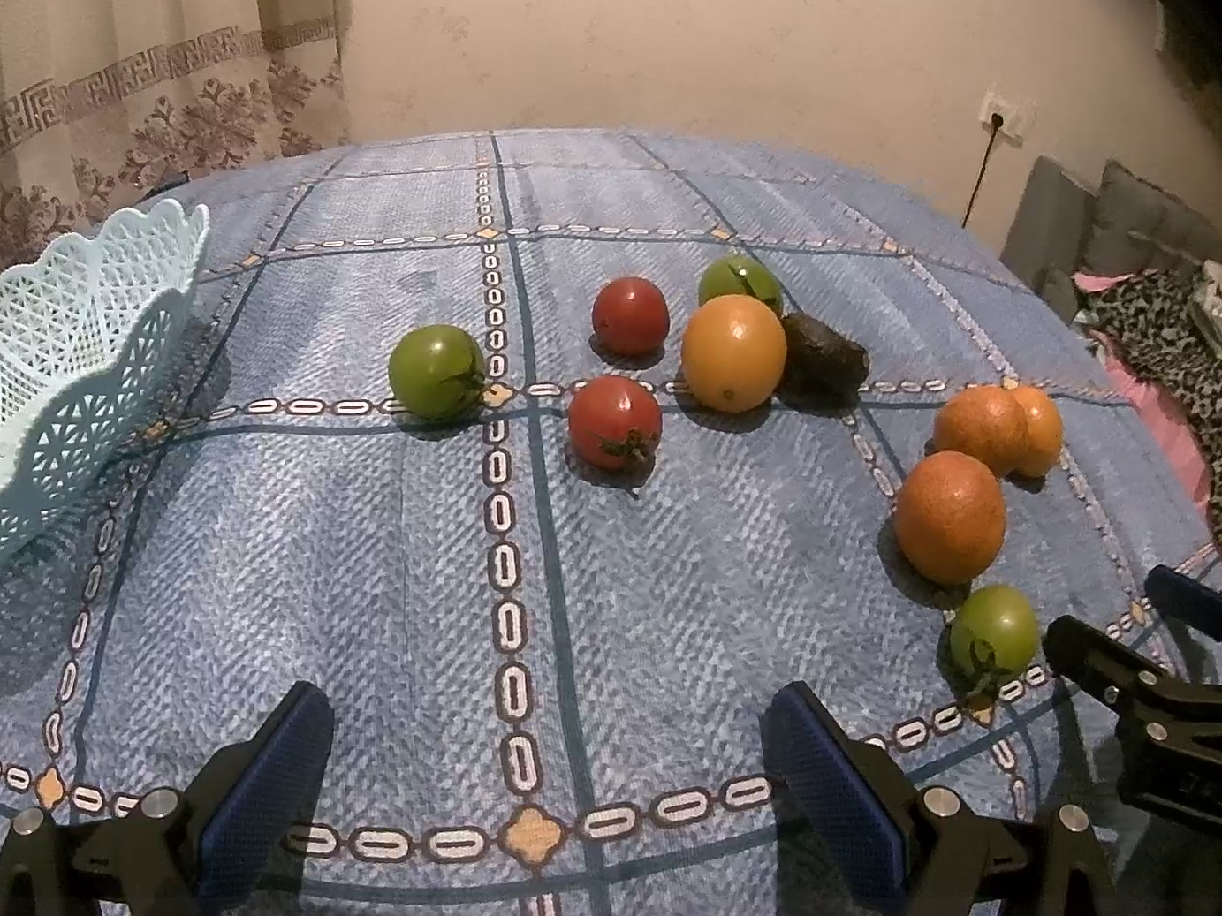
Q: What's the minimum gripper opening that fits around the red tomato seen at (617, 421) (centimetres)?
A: 2.6
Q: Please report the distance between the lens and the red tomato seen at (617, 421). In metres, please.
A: 0.141
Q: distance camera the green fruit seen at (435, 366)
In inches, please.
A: 5.9
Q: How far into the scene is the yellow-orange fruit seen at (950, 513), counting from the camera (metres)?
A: 0.116
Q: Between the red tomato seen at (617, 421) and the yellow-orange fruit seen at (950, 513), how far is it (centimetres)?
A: 9.6
